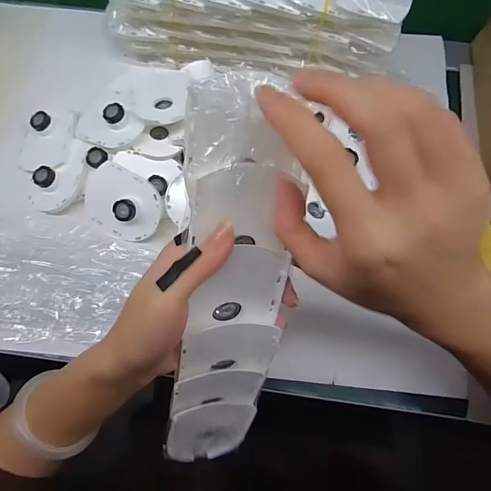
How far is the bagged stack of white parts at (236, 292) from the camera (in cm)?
23.1
